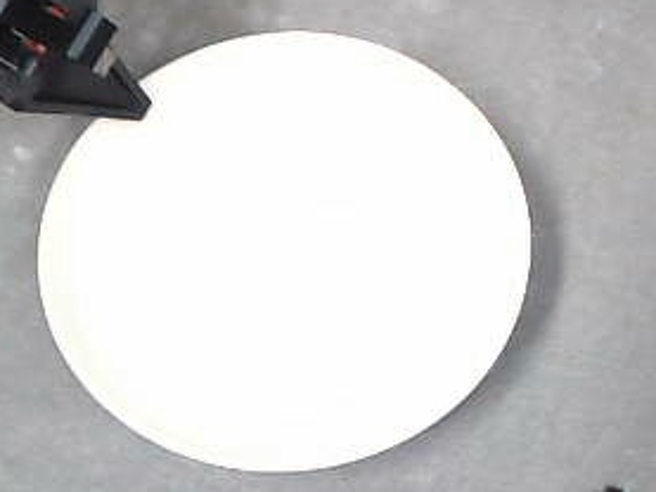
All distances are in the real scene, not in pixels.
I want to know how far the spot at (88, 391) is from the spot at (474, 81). 0.242 meters
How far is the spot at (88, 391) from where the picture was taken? 0.440 meters
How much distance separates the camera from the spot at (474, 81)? 0.533 meters
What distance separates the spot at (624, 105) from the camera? 0.522 meters
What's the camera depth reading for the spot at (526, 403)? 0.448 meters
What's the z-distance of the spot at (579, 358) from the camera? 0.457 meters
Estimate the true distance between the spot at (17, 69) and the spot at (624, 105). 0.283 meters
